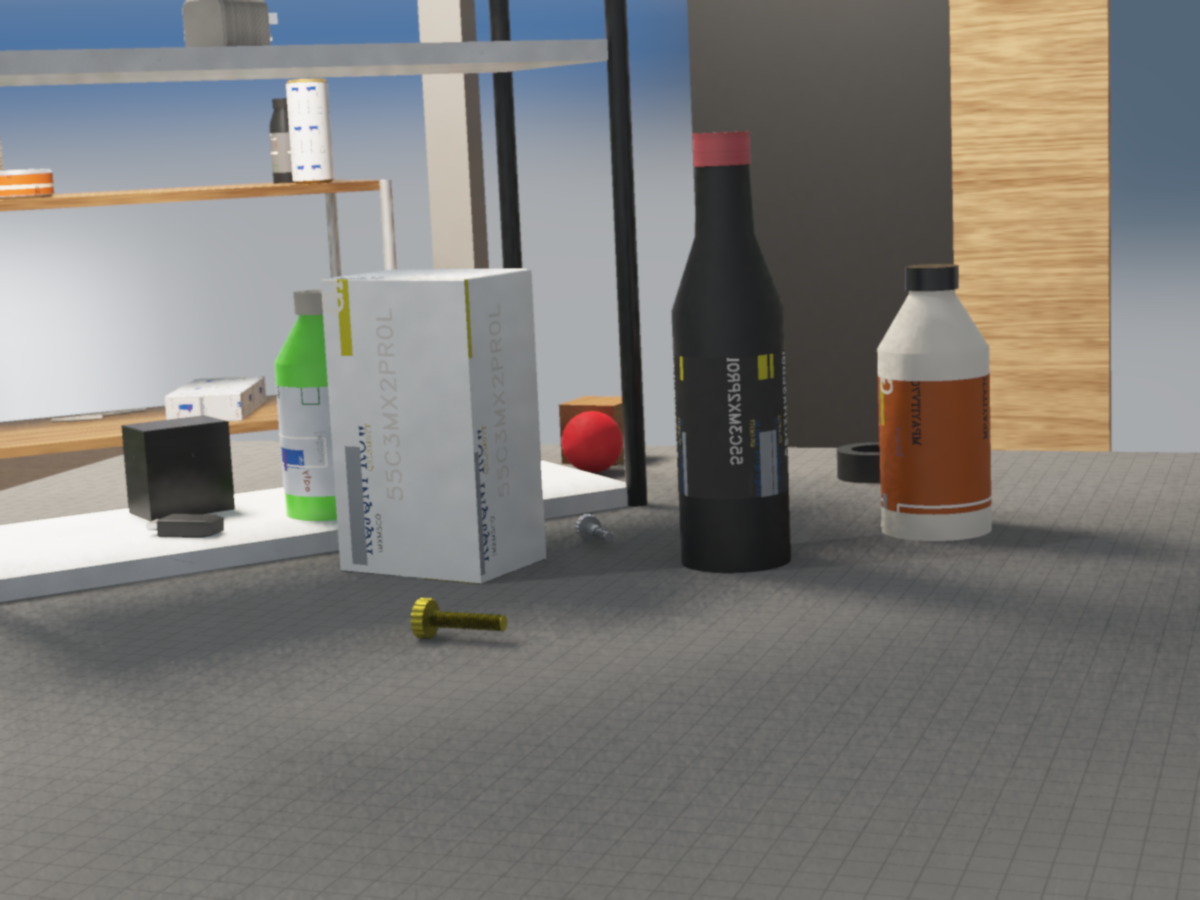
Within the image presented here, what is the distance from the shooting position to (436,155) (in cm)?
289.5

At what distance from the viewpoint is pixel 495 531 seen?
1045 millimetres

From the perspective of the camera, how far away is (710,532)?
1.035 metres

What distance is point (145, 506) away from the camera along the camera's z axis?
1192 millimetres

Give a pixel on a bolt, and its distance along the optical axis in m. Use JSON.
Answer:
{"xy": [592, 528], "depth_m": 1.125}

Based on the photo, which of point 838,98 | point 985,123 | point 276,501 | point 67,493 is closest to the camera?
point 276,501

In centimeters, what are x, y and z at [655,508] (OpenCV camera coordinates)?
(3.5, 3.7, 122.3)

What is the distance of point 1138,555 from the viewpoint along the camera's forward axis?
1033 millimetres

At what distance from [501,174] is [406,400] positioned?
0.337 m

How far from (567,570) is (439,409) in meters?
0.114

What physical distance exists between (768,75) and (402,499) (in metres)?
2.394

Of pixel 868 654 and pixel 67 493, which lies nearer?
pixel 868 654

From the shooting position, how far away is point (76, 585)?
106.7 centimetres

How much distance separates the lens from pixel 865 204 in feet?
10.824

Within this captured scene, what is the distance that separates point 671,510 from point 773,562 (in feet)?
0.595

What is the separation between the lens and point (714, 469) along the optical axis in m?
1.028

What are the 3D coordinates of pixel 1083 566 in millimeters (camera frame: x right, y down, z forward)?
(251, 61, 1014)
